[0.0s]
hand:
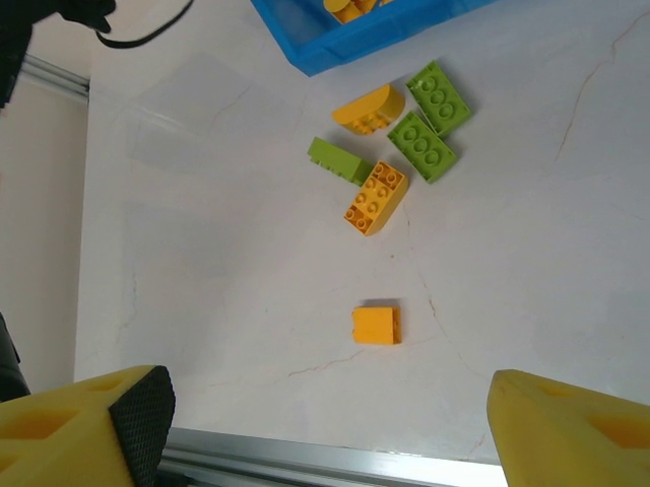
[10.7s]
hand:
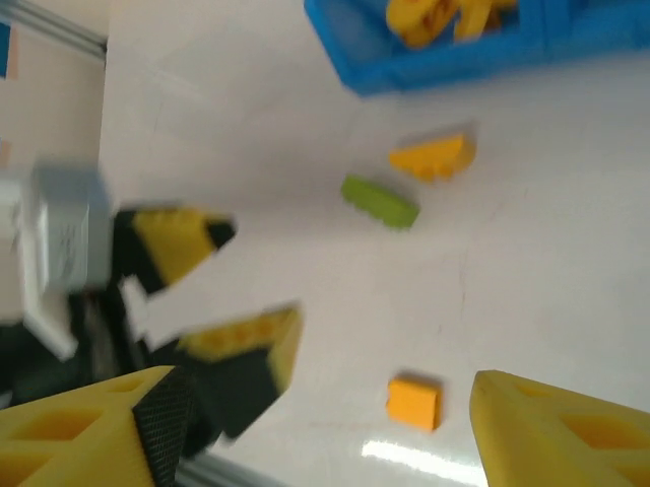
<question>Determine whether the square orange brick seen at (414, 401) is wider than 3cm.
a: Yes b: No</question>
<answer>a</answer>
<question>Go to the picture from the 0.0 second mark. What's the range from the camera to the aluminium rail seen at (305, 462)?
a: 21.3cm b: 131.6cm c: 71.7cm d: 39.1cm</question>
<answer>d</answer>
